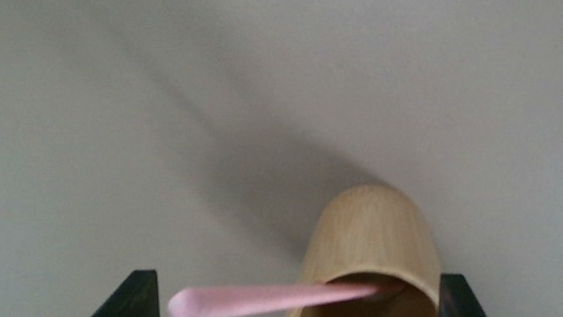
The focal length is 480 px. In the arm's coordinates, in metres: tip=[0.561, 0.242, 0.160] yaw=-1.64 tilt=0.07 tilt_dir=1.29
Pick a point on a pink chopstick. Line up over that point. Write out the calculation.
Pink chopstick: at (196, 305)
Where the gripper would land: (333, 176)
Error right in the image ≈ -0.022 m
Error up in the image ≈ 0.015 m (measured in the arm's xy plane; from this camera angle, the point appears below the landing spot)
Image right, in the arm's axes = (cos(yaw), sin(yaw)) = (cos(-1.64), sin(-1.64)) = (-0.069, -0.998)
Image up, in the arm's axes = (-sin(yaw), cos(yaw)) = (0.998, -0.069)
Move = error right × image right + error up × image up = -0.022 × (-0.069, -0.998) + 0.015 × (0.998, -0.069) = (0.016, 0.021) m
New position = tip + move = (0.561, 0.242) + (0.016, 0.021) = (0.577, 0.263) m
Length of the move = √(0.016² + 0.021²) = 0.026 m
Lined up before the move (within 0.02 m)? 0.026 ≥ 0.02, so no
